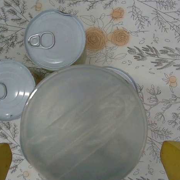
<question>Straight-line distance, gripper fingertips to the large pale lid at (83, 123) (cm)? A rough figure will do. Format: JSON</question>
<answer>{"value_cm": 2}</answer>
